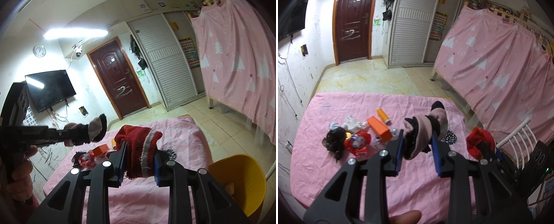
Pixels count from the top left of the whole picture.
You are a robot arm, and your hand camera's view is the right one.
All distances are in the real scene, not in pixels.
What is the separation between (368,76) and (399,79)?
1.861 feet

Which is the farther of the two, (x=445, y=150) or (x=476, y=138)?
(x=476, y=138)

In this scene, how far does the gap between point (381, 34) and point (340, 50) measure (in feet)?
3.253

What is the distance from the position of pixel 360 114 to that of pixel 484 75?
1.316 meters

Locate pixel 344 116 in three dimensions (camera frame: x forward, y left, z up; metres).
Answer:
(0.262, 0.218, -0.023)

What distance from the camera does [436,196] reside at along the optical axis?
0.566 ft

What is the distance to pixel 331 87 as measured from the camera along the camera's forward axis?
4.316 feet

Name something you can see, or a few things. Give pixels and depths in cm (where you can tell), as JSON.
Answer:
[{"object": "pink-draped bed", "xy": [493, 69], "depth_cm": 94.2}, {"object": "orange box", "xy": [379, 128], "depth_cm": 21.1}, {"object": "wardrobe", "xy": [412, 31], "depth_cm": 154.4}, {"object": "pink-covered table", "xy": [329, 172]}, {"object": "black net", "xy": [333, 139]}, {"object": "white chair", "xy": [514, 134]}]

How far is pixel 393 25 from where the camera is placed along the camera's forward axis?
4.321 feet

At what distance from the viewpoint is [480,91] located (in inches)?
44.51

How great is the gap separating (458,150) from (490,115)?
104.7cm

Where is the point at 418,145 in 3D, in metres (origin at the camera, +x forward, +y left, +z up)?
(0.105, -0.001, -0.038)

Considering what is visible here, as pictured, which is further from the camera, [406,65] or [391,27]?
[406,65]

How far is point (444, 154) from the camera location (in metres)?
0.081

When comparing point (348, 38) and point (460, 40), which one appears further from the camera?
point (348, 38)

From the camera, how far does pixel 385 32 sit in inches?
62.74

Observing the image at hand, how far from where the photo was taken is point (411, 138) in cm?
11.2

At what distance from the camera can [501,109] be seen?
35.63 inches
